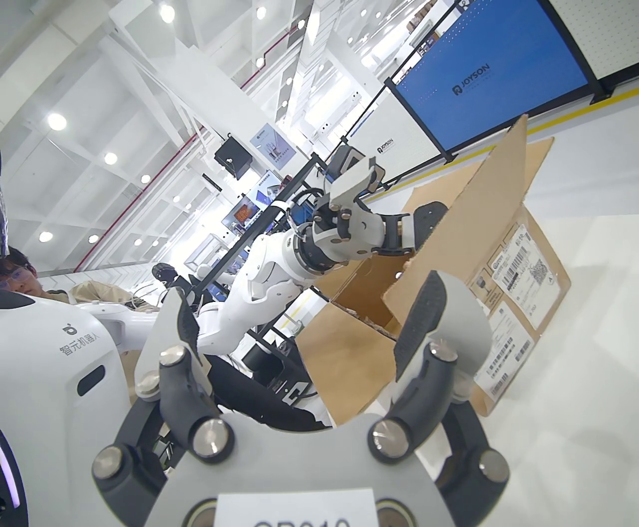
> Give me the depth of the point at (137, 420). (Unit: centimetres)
7.3 cm.
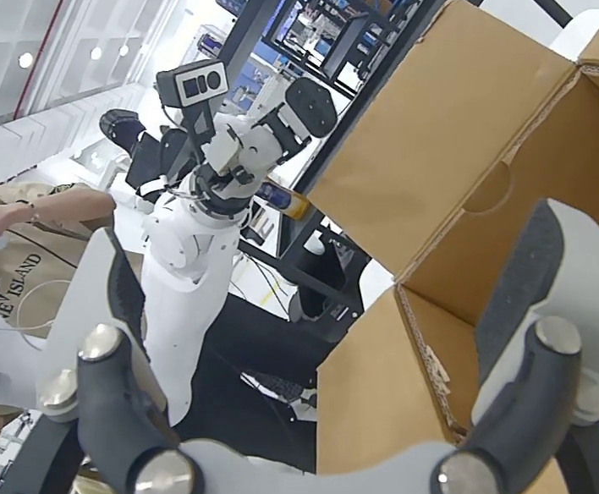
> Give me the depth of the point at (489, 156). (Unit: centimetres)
32.8 cm.
